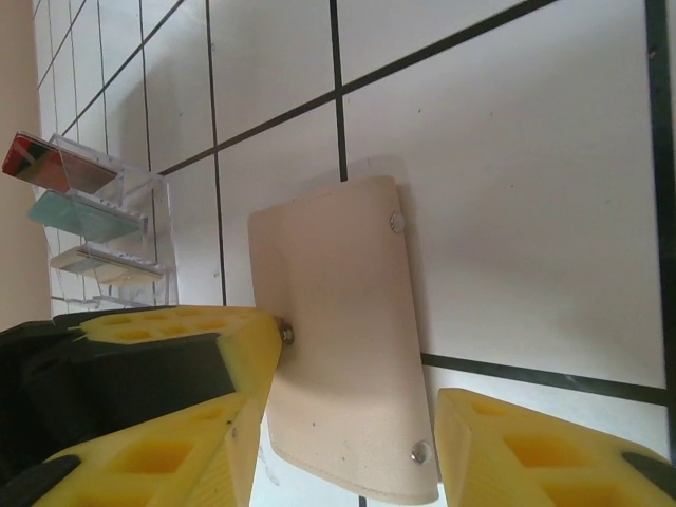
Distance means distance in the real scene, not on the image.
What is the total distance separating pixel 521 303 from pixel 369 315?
46 millimetres

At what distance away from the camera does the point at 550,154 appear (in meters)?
0.108

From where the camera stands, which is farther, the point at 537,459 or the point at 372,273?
the point at 372,273

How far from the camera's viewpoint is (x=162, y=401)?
112 mm

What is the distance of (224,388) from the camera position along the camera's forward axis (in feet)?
0.404

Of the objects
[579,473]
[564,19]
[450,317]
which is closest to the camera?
[579,473]

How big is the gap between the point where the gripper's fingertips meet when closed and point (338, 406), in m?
0.056

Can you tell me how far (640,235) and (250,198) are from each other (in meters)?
0.164

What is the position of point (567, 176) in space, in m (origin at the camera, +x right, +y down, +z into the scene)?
(0.058, -0.021, 0.105)

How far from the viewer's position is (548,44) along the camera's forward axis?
107 mm

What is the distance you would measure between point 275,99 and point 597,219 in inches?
5.68

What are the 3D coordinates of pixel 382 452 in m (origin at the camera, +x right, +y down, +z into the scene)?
(0.015, 0.064, 0.137)

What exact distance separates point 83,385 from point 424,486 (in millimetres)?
104

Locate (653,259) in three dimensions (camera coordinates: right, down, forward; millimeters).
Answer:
(71, 0, 93)

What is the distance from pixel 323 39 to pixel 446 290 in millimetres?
112

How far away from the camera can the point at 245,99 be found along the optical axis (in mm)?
209

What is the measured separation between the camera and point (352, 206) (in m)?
0.138

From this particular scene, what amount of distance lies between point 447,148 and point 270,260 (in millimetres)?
81

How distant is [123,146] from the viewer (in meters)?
0.345

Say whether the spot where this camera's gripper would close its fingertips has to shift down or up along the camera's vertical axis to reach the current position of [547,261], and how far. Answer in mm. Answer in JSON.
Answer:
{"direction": "up", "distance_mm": 33}

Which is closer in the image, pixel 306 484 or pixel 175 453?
pixel 175 453

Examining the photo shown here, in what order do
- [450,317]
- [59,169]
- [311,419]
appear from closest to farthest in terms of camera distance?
[450,317] < [311,419] < [59,169]

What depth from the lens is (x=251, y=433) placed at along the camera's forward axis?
3.47 inches

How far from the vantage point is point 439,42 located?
130 millimetres

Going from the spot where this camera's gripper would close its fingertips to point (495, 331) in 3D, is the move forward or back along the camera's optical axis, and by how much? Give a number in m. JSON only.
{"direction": "forward", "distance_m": 0.028}

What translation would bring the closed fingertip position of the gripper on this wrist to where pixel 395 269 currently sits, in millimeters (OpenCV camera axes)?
(16, -31, 41)

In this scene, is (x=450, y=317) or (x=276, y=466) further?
(x=276, y=466)
